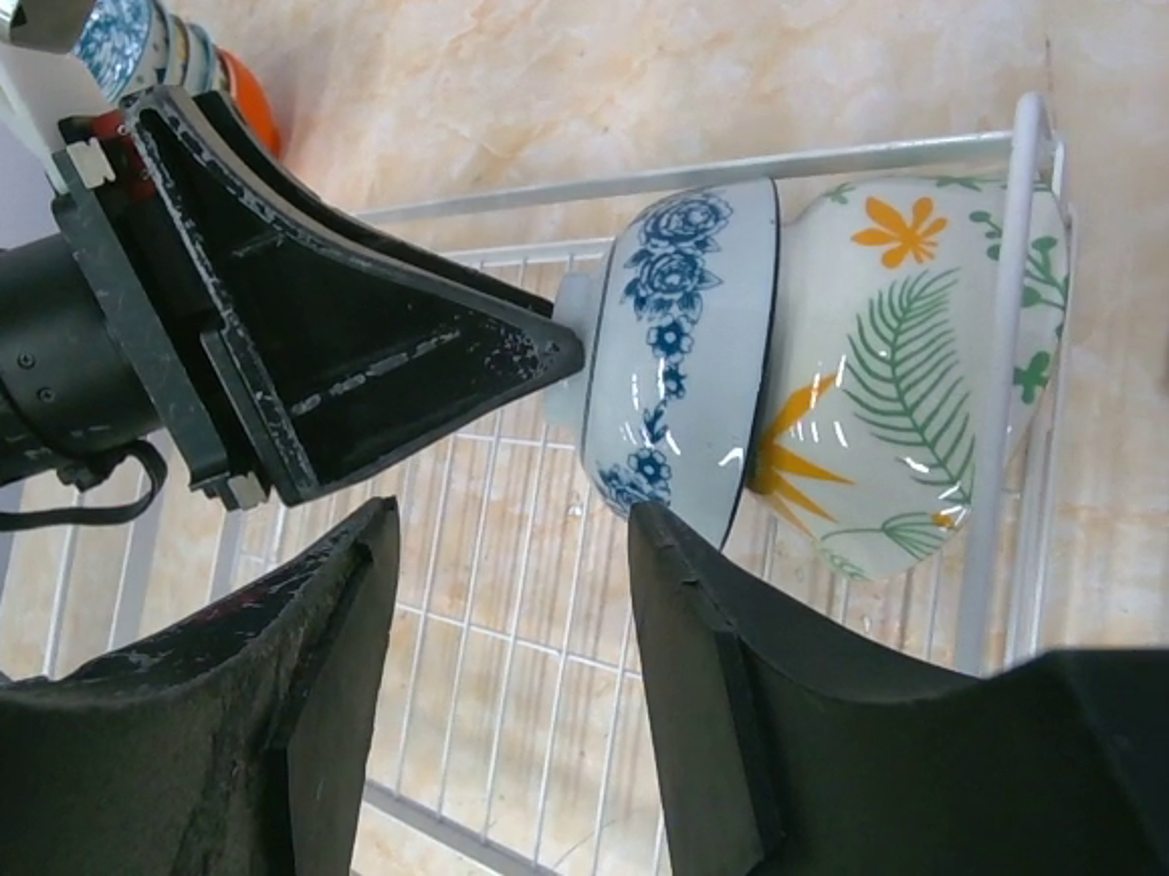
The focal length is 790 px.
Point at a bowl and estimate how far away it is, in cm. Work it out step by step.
Pixel: (671, 319)
Edge pixels: (585, 342), (765, 365)
Apparent span = √((765 − 585)² + (365 − 342)²) = 181 px
Actual span ≈ 4.9 cm
Distance = focal length × actual span ÷ apparent span = 790 × 4.9 ÷ 181 = 21.4 cm
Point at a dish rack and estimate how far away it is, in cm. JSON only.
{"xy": [509, 755], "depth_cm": 38.3}
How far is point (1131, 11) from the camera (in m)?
0.27
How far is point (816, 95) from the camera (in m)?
0.34
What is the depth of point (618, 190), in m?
0.39
